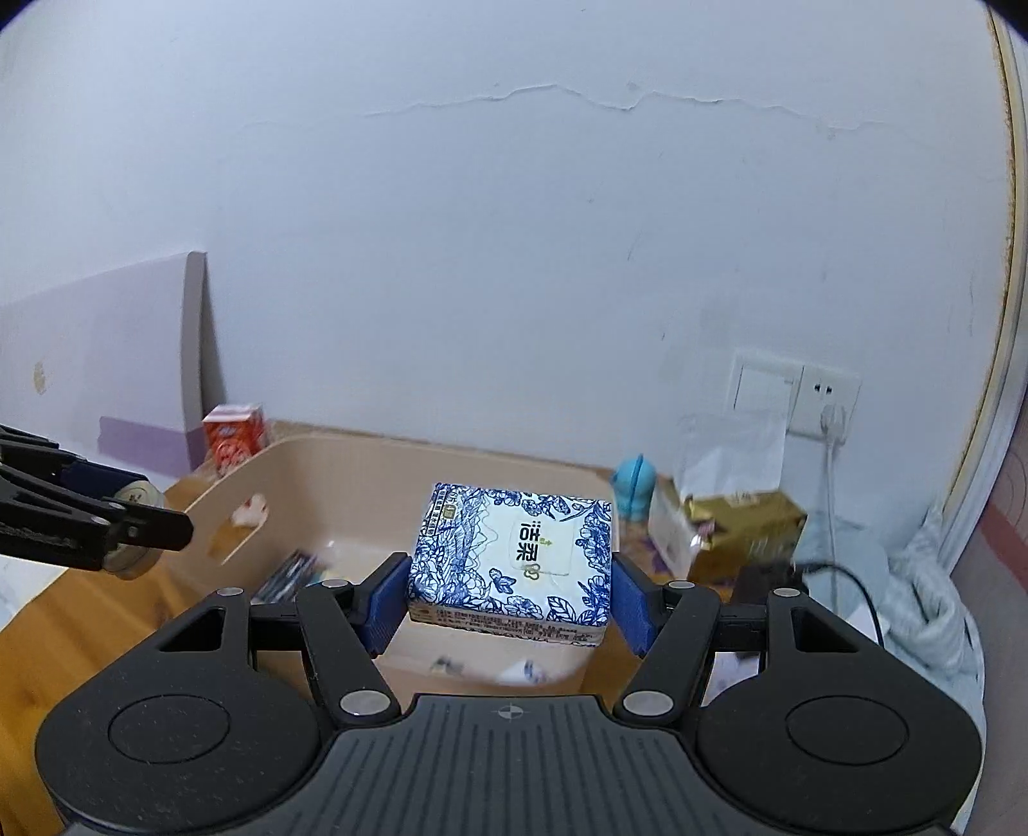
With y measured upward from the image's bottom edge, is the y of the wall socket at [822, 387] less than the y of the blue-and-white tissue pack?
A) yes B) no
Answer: B
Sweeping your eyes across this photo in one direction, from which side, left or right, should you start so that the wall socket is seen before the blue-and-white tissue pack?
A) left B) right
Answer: B
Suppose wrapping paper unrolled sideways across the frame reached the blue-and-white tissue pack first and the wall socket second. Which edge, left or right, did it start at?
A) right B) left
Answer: B
